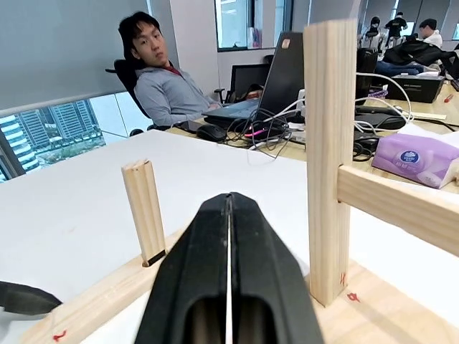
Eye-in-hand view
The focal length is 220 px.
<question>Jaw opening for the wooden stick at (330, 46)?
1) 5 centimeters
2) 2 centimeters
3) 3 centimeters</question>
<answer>3</answer>
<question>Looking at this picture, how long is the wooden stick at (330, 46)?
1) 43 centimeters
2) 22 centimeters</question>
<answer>2</answer>
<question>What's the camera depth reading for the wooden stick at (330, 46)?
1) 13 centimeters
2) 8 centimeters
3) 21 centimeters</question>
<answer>1</answer>
